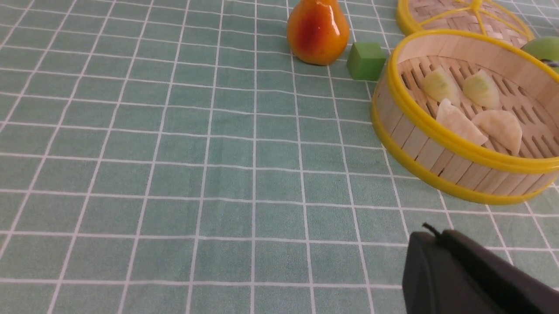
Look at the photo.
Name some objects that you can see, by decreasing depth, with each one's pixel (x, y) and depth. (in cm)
- round bamboo steamer basket: [487, 18]; 60.8 cm
- green block: [366, 61]; 49.0 cm
- orange ceramic vase: [318, 31]; 47.2 cm
- white dumpling: [502, 125]; 42.0 cm
- white dumpling: [448, 115]; 41.2 cm
- round bamboo steamer basket: [403, 117]; 40.2 cm

